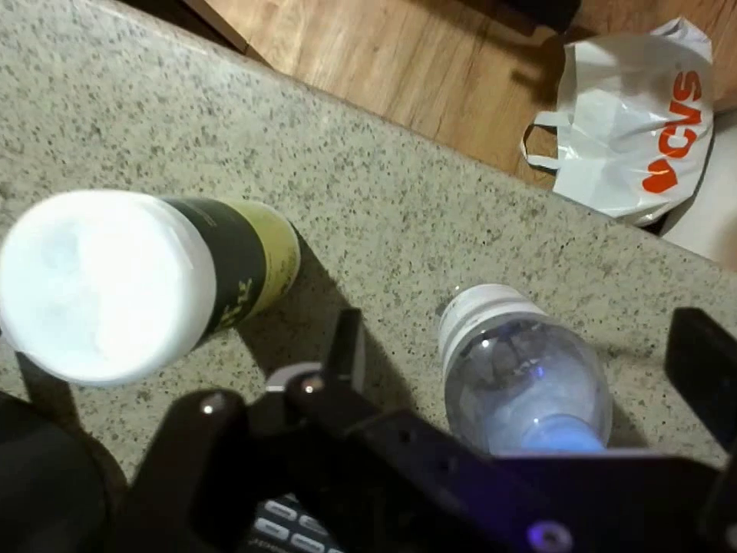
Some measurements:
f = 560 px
From where this photo was taken, how far away is the surface at [690, 434]? 43.9 centimetres
Not the pixel distance, the real one: how far is the yellow container @ [104, 288] from the surface at [345, 48]? 113.5 centimetres
the depth at the yellow container @ [104, 288]? 24.6 centimetres
Which is farther out, the surface at [553, 529] or the surface at [454, 86]? The surface at [454, 86]
Depth reading at the surface at [345, 48]? 125.7 centimetres
The surface at [388, 376] and the surface at [578, 256]: distance? 18.0 centimetres
What's the distance from my viewpoint to the surface at [504, 522]? 7.0 centimetres
